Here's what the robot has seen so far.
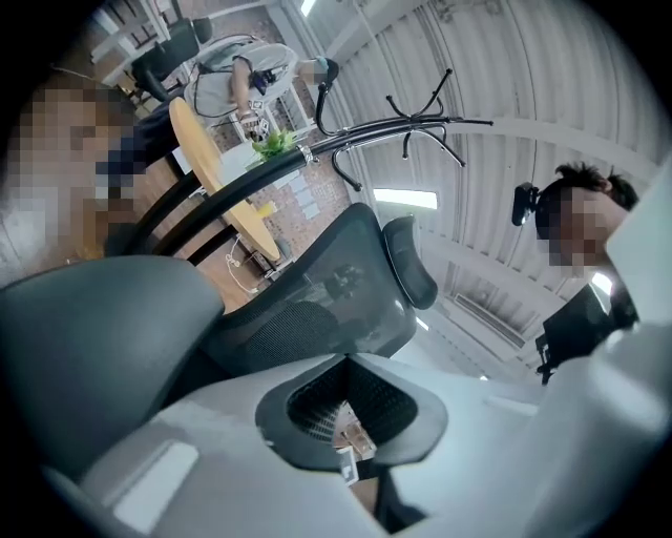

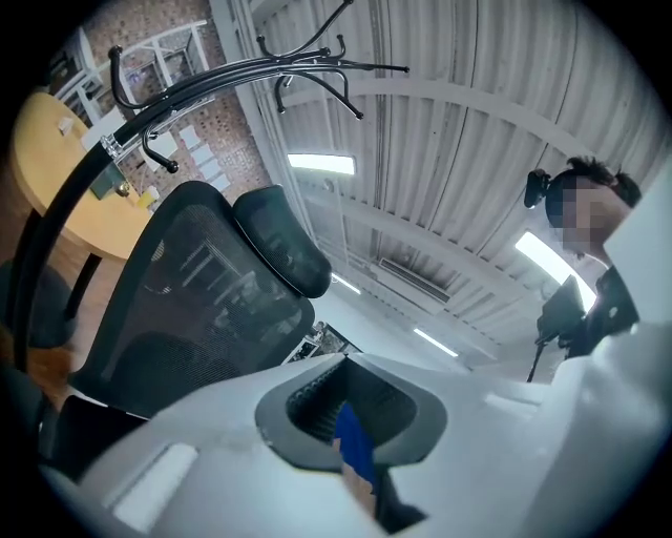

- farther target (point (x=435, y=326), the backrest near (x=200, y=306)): Point (x=435, y=326)
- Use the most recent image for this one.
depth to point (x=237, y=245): 29.2cm
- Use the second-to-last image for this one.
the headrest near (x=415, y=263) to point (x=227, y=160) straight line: 103.1cm
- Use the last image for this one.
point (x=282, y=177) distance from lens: 241.5cm
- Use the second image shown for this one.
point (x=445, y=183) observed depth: 133.7cm
